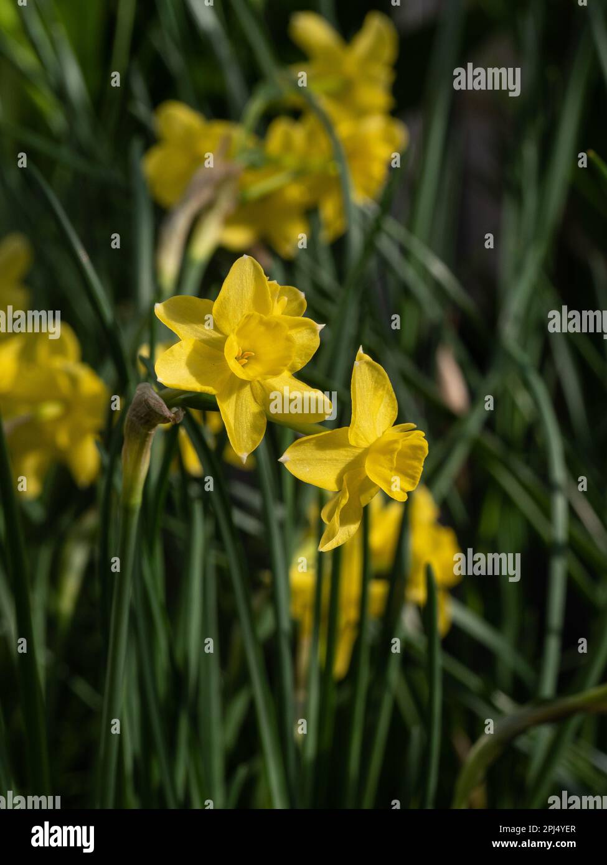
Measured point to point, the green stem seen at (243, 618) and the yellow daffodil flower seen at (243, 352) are 4 inches apart.
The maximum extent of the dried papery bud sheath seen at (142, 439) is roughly 1 inch.
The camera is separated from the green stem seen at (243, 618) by 14 inches.
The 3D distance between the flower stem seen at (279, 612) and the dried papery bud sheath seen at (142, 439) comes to 4 inches.
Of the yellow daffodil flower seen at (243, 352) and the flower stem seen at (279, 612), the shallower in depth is the yellow daffodil flower.
